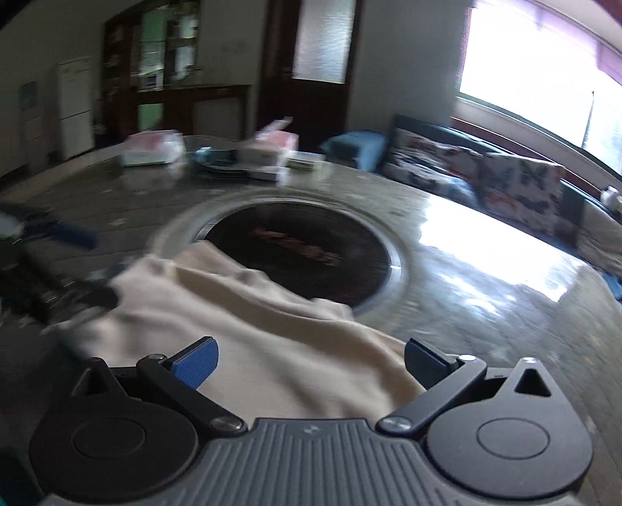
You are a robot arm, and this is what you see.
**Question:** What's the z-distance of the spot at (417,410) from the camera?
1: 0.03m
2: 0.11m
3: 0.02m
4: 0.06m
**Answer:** 4

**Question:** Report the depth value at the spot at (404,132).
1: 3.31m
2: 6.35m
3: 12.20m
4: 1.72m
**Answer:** 4

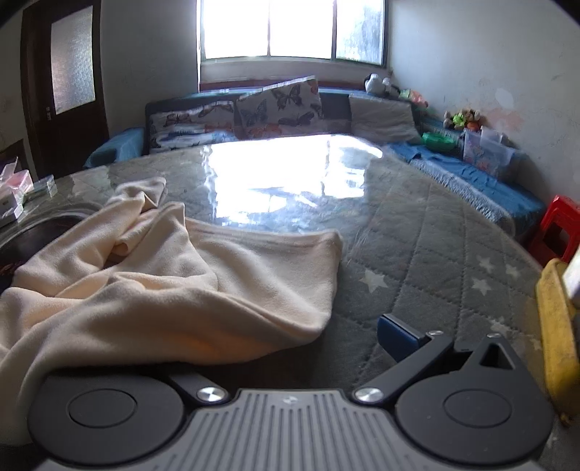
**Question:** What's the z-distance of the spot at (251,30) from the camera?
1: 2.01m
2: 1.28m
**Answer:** 1

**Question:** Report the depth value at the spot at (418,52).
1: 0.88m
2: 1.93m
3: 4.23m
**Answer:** 2

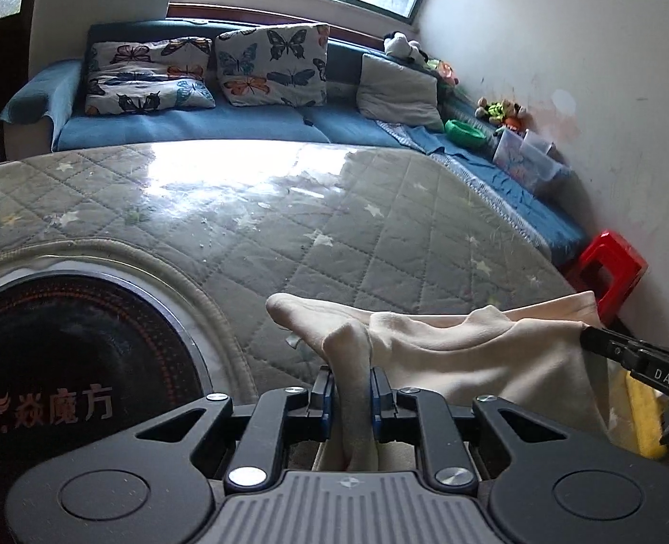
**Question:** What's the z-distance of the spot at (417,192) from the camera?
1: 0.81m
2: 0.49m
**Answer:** 2

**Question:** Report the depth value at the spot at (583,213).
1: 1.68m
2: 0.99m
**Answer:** 1

